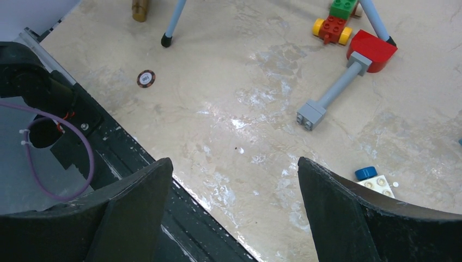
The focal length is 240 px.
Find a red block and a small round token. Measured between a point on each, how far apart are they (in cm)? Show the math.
Red block: at (374, 49), depth: about 35.8 cm
Small round token: at (145, 78), depth: about 47.2 cm
Gap across the image: about 39.2 cm
Depth gap = 47.2 - 35.8 = 11.4 cm
Distance = sqrt(gap across the image^2 + depth gap^2) = sqrt(39.2^2 + 11.4^2) = 40.8 cm
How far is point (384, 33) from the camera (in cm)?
35.9
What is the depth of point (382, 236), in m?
0.062
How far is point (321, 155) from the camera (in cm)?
35.8
